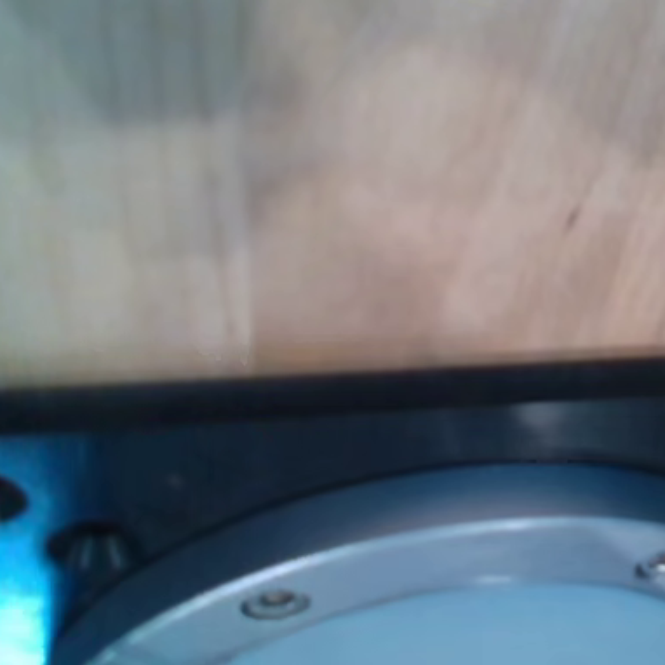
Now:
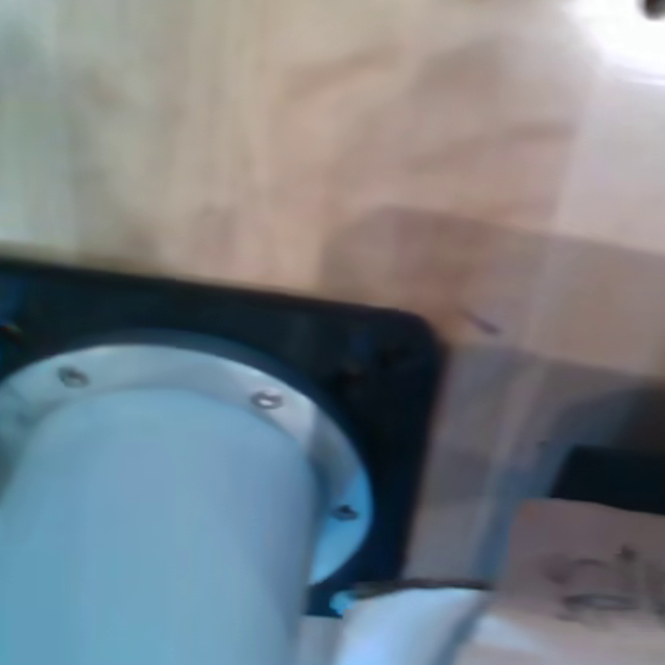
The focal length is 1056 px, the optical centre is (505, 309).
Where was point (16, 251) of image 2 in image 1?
[103, 374]
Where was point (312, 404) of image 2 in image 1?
out of view
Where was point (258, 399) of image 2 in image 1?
[651, 566]
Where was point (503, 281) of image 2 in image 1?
out of view
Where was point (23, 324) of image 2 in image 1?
[134, 517]
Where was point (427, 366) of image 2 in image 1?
out of view
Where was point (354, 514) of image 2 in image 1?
out of view
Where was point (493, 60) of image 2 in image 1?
out of view
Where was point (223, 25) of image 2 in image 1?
out of view
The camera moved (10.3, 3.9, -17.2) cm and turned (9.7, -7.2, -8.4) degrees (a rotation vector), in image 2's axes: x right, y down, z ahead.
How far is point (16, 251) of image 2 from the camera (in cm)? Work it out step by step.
Match in image 1: (103, 374)
Lens distortion: small
Corrected for the turn = (103, 374) rotated by (-9.7, 7.2, 8.4) degrees = (224, 501)
Disparity in y = 501 - 251 = 250 px
Pixels from centre = 501 - 309 = 192 px
Depth = (focal length * move down - pixels from centre * move ahead) / disparity = (1056 * 3.9 - 192 * (-17.2)) / 250 = (4118.4 - (-3302.4)) / 250 = 7420.8 / 250 = 29.7 cm
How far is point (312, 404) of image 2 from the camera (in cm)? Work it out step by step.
Match in image 1: out of view, so can't triangulate
Depth by eye ≈ 31.2 cm
